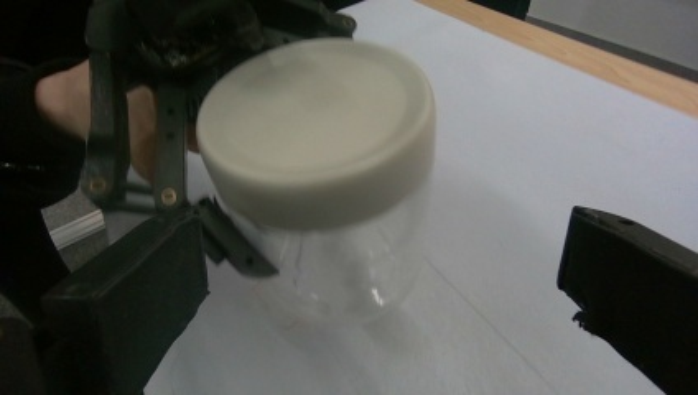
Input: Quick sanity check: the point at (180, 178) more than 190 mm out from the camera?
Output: nope
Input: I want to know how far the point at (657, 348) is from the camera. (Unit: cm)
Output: 6.5 cm
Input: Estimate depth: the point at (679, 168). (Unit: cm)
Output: 29.6 cm
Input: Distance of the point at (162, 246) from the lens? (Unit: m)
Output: 0.069 m
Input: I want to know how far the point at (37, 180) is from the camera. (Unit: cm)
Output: 23.7 cm
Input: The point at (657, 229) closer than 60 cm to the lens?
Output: yep
